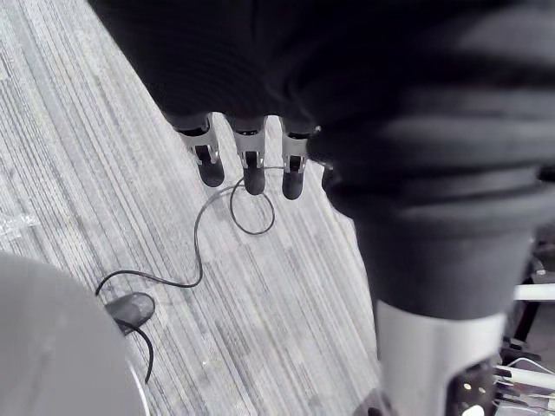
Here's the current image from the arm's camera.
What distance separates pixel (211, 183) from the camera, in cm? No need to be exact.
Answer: 17 centimetres.
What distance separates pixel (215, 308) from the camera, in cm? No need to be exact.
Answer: 62 centimetres.
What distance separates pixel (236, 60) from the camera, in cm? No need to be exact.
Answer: 7 centimetres.
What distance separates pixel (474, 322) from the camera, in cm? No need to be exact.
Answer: 6 centimetres.
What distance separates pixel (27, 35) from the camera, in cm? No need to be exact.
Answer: 49 centimetres.
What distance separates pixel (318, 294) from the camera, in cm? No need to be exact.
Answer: 79 centimetres.
